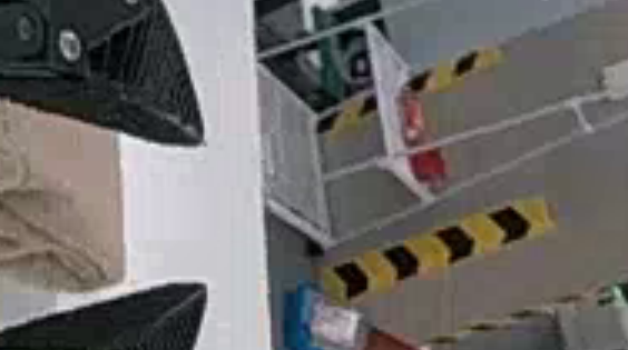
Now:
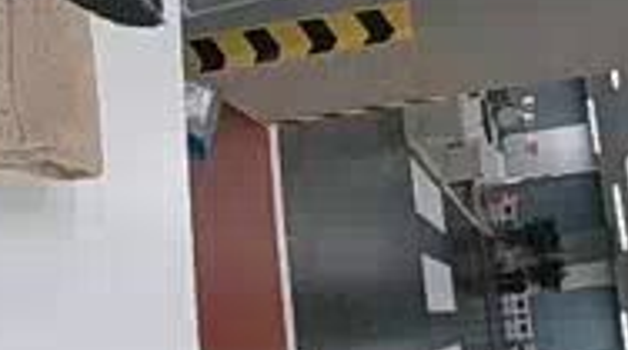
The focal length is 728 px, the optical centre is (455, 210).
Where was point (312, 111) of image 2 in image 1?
[462, 325]
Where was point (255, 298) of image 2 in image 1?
out of view
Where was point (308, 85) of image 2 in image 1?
[453, 295]
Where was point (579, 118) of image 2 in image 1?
out of view
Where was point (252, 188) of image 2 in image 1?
out of view
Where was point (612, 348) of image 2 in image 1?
out of view
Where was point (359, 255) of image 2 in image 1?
out of view
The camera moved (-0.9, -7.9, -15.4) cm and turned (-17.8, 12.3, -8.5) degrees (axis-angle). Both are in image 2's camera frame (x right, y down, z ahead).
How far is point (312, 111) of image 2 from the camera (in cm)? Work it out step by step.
Same point in image 1: (462, 325)
Lens distortion: small
With the camera's turn undone = (462, 325) rotated by (17.8, -12.3, 8.5) degrees = (302, 85)
Shift in y = 85 - 111 = -26 px
Pixels from centre = 85 - 210 = -125 px
Depth = (focal length * move down - pixels from centre * move ahead) / shift = (728 * (-7.9) - (-125) * (-15.4)) / (-26) = (-5751.2 - 1925) / (-26) = -7676.2 / (-26) = 295.2 cm
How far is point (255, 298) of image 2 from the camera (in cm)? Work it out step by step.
Same point in image 1: out of view, so can't triangulate
Depth by eye: about 295.3 cm
